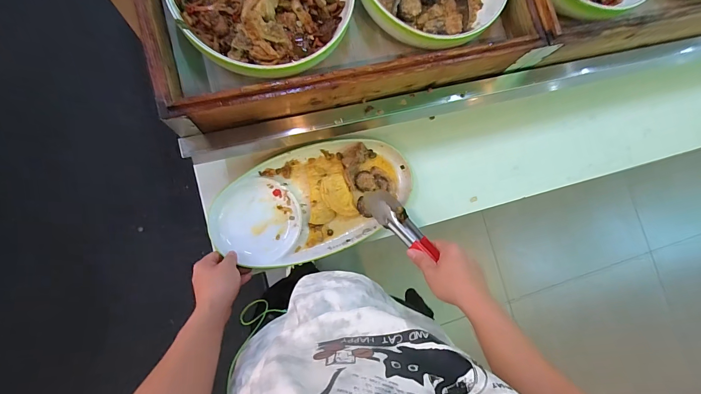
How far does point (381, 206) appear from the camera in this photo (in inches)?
21.99

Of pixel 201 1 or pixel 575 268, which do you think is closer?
pixel 201 1

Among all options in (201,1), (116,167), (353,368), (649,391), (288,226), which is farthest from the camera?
(116,167)

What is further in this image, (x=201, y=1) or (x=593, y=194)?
(x=593, y=194)

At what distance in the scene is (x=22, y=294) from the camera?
4.492ft

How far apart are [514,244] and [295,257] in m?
1.270

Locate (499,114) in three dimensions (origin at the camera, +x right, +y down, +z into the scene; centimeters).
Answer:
(33.8, -18.8, 75.8)

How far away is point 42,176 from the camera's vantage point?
1.481 metres

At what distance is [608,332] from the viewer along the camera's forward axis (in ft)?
4.877

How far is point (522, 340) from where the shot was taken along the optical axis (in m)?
0.386

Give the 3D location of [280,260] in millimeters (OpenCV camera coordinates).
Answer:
(-120, 108, 569)

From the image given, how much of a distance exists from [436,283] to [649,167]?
1.632 metres

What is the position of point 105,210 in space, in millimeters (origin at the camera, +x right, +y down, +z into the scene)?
(-1252, 70, 1702)

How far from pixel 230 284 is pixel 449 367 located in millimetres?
328

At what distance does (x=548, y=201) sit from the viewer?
1507 millimetres

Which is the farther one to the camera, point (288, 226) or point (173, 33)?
point (288, 226)

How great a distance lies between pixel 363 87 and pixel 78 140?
1.736 metres

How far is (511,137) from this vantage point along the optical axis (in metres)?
0.753

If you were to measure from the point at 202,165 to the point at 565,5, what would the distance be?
2.134ft

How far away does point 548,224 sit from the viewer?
1508mm

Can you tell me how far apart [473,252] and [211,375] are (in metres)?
1.155

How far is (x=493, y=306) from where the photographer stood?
422mm

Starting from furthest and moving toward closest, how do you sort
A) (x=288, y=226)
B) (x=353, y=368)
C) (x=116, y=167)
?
1. (x=116, y=167)
2. (x=288, y=226)
3. (x=353, y=368)
